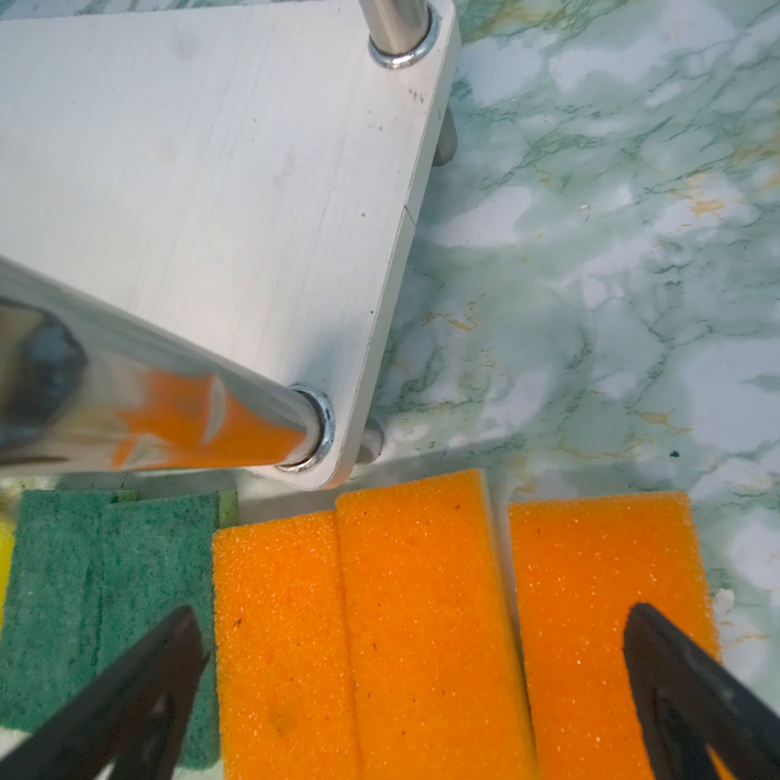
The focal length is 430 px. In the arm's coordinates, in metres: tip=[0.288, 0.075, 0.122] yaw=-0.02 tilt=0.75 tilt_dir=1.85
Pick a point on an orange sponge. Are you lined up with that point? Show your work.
Orange sponge: pixel (439, 684)
Spot straight below the gripper: (464, 562)
Gap right in the image ~ -0.012 m
Gap up in the image ~ -0.043 m
Image right, in the arm's axes = (cos(yaw), sin(yaw)) = (cos(-0.02), sin(-0.02)) = (1.000, -0.020)
Image up, in the arm's axes = (-sin(yaw), cos(yaw)) = (0.020, 1.000)
Move = gap right * image right + gap up * image up = -0.012 * (1.000, -0.020) + (-0.043) * (0.020, 1.000) = (-0.013, -0.043) m
New position = tip + move = (0.288, 0.075) + (-0.013, -0.043) = (0.275, 0.032) m
Distance to move = sqrt((-0.013)**2 + (-0.043)**2) = 0.045 m
Lined up (within 0.02 m)? 0.045 >= 0.02, so no
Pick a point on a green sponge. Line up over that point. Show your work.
Green sponge: pixel (157, 534)
Spot straight below the gripper: (464, 562)
Gap right in the image ~ -0.159 m
Gap up in the image ~ 0.007 m
Image right, in the arm's axes = (cos(yaw), sin(yaw)) = (cos(-0.02), sin(-0.02)) = (1.000, -0.020)
Image up, in the arm's axes = (-sin(yaw), cos(yaw)) = (0.020, 1.000)
Move = gap right * image right + gap up * image up = -0.159 * (1.000, -0.020) + 0.007 * (0.020, 1.000) = (-0.159, 0.010) m
New position = tip + move = (0.288, 0.075) + (-0.159, 0.010) = (0.129, 0.085) m
Distance to move = sqrt((-0.159)**2 + 0.010**2) = 0.159 m
Lined up to begin with (within 0.02 m)? 0.159 >= 0.02, so no
